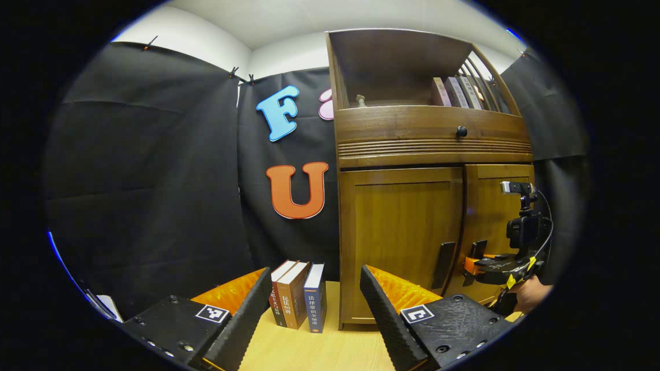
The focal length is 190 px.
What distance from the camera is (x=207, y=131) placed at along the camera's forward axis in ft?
2.20

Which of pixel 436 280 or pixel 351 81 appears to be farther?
pixel 351 81

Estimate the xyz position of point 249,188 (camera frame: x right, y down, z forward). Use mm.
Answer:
(-404, 14, 860)

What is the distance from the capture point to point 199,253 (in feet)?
1.90

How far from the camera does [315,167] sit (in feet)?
2.80

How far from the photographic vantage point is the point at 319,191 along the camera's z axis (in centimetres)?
85.9

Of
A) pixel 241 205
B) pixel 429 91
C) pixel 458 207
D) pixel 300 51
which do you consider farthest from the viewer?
pixel 300 51

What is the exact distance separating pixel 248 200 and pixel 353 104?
723 millimetres

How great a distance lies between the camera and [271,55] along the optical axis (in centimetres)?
126.5

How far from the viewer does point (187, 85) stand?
1.769ft

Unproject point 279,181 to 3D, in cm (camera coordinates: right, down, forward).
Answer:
(-24.4, -2.4, 85.9)

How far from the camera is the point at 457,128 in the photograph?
12.35 inches

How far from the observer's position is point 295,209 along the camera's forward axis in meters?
0.87

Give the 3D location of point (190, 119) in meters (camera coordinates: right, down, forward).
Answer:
(-0.610, -0.338, 0.586)

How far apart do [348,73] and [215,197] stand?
857mm

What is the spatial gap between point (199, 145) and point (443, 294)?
1066 mm

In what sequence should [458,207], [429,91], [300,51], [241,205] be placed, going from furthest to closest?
1. [300,51]
2. [241,205]
3. [429,91]
4. [458,207]

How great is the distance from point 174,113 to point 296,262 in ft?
2.74

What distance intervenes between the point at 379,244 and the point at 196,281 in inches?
29.87

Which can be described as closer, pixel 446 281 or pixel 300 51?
pixel 446 281

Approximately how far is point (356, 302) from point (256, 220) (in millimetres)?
691

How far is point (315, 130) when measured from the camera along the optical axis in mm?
853
